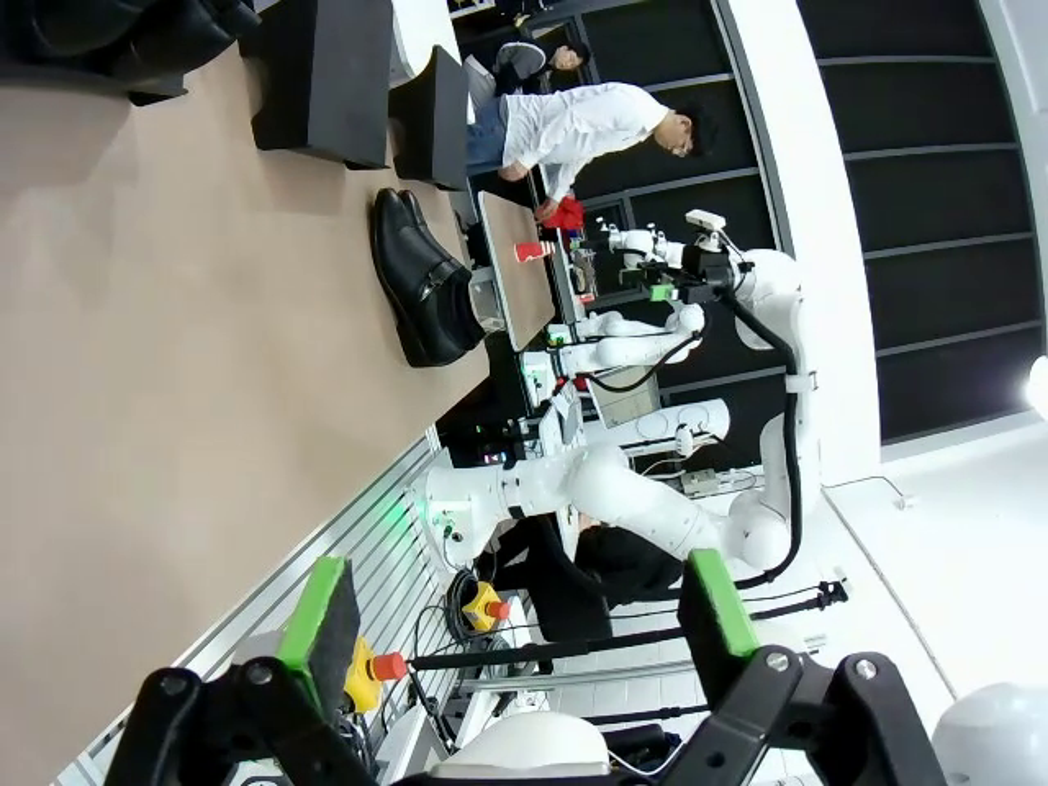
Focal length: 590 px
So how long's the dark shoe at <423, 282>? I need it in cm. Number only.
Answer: 26.2
